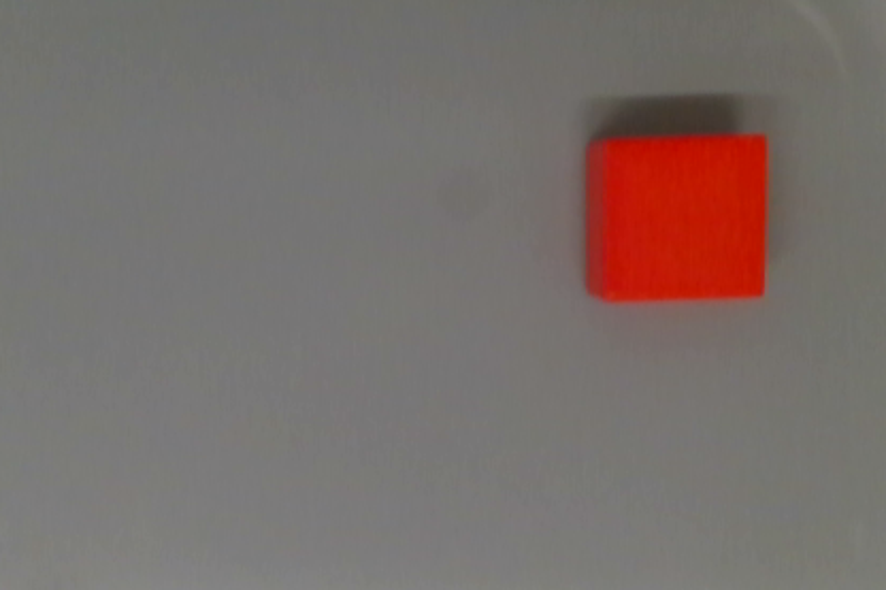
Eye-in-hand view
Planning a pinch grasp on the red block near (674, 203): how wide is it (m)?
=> 0.047 m
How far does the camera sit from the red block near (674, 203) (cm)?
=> 35.0 cm
